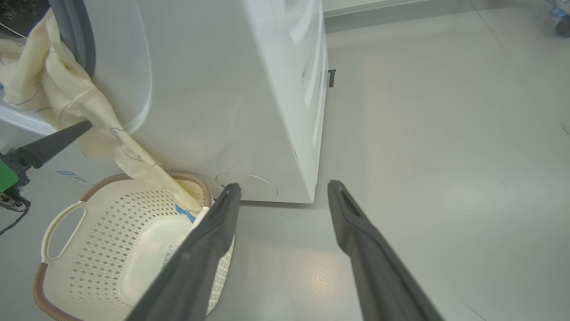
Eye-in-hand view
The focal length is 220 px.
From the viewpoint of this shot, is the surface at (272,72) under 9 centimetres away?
Nope.
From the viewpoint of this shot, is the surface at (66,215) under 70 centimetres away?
Yep.
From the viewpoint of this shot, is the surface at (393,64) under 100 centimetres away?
Yep.
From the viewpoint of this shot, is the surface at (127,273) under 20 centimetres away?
Nope.
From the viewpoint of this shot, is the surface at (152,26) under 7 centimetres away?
Nope.
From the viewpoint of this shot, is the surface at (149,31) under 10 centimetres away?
Nope.
